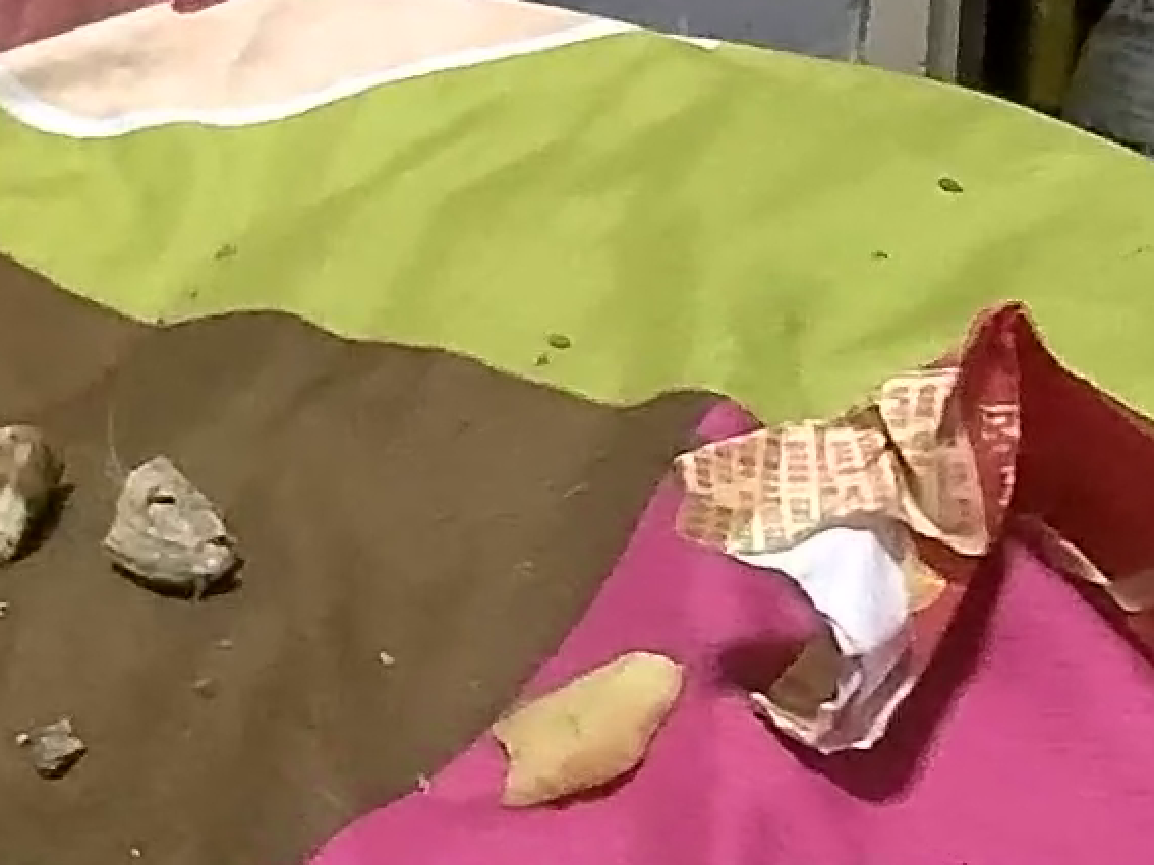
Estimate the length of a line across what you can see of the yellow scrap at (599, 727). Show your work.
Physical size ≈ 2.4 cm
Opposite edges: (501, 777), (685, 685)
Apparent size = √((685 − 501)² + (777 − 685)²) = 206 px
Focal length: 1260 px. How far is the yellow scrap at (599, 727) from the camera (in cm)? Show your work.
Depth = focal length × physical size ÷ apparent size = 1260 × 2.4 ÷ 206 = 14.7 cm
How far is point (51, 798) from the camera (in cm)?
14.4
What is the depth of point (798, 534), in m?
0.129
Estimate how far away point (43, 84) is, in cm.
31.6
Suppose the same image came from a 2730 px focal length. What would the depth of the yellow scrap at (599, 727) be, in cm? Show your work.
Depth = focal length × physical size ÷ apparent size = 2730 × 2.4 ÷ 206 = 31.8 cm
